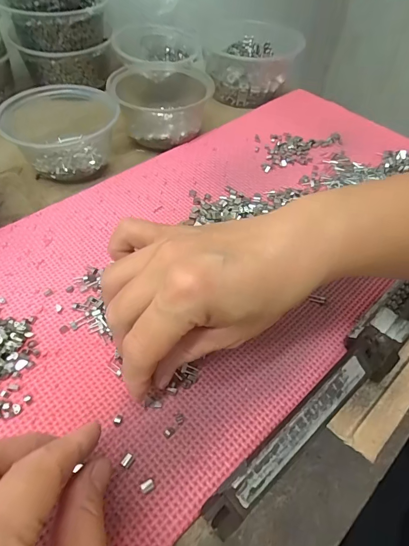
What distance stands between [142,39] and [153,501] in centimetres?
58.7

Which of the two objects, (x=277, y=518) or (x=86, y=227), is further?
(x=86, y=227)

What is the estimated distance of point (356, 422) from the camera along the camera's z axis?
0.233 metres

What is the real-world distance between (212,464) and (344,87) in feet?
3.743

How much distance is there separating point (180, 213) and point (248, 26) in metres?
0.380

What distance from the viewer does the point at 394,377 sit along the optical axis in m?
0.254

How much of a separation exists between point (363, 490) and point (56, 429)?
0.185 metres

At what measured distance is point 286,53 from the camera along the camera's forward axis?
1.846 feet

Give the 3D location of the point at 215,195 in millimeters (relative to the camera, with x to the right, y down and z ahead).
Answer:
(11, -77, 348)

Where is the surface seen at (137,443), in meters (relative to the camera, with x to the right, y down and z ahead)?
(-0.039, 0.099, 0.205)

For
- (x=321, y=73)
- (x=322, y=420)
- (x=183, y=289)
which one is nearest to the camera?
(x=183, y=289)

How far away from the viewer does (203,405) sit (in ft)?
0.725

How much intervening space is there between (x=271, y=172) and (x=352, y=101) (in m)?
0.896

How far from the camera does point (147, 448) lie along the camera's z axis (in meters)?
0.204

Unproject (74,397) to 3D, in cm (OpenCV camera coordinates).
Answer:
(-8.1, 7.8, 22.0)

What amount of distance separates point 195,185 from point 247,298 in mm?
217

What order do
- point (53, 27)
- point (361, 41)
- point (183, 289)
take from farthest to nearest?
point (361, 41) → point (53, 27) → point (183, 289)

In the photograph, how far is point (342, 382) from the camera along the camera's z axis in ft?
0.733

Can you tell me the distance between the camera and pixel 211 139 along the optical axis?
1.331 feet

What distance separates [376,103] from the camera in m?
1.063

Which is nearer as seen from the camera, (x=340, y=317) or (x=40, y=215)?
(x=340, y=317)

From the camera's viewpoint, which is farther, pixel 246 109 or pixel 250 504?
pixel 246 109

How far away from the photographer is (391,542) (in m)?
0.293
